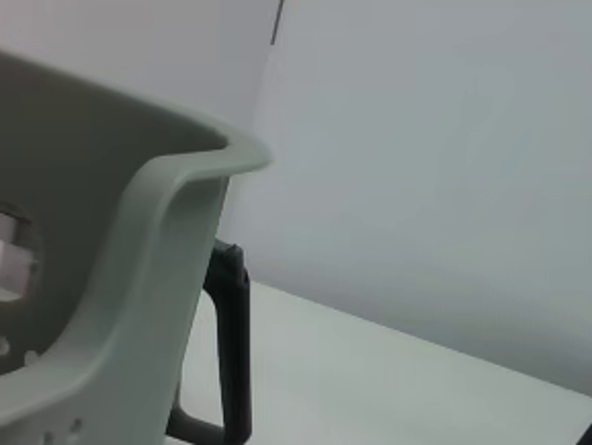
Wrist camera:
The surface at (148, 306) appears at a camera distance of 25.2cm.
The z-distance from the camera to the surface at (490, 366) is 86.0cm.
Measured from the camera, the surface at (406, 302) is 92.2cm away.
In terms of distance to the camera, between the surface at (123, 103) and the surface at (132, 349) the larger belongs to the surface at (123, 103).
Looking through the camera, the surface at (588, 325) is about 88.3cm away.
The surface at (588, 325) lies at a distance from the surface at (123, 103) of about 62.5cm.
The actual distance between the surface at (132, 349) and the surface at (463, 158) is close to 66.1cm.
